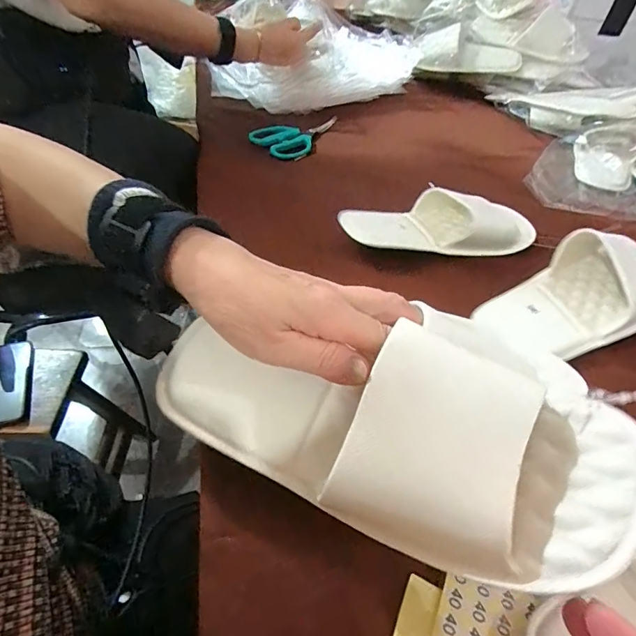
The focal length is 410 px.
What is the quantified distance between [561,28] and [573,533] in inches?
38.98

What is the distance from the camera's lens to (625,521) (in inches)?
7.26

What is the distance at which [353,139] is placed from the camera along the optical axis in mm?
661

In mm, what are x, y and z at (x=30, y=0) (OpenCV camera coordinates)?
(-400, -442, 575)

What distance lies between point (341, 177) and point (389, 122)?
0.23 metres

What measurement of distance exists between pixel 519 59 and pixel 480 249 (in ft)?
2.00

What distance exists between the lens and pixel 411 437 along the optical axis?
212 millimetres

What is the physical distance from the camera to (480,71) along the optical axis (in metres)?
0.83

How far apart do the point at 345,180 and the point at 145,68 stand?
2.03 meters

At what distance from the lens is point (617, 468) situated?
0.20 meters

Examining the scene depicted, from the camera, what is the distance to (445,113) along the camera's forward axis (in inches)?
30.64

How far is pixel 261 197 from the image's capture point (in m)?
0.56

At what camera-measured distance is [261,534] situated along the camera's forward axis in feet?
0.84

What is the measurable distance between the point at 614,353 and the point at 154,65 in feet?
7.65

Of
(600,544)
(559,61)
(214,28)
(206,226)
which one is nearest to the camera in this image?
(600,544)

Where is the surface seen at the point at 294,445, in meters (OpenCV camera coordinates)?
(-0.014, 0.078, 0.253)

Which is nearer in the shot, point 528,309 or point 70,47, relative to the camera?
point 528,309

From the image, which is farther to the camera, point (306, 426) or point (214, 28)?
point (214, 28)

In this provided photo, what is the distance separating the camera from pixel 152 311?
0.887 feet

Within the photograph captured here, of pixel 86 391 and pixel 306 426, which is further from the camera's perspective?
pixel 86 391

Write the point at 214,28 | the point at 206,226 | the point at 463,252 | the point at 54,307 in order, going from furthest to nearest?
the point at 54,307 → the point at 214,28 → the point at 463,252 → the point at 206,226

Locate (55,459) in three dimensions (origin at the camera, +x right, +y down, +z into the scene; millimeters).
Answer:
(-287, 155, 452)

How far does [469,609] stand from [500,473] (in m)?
0.10
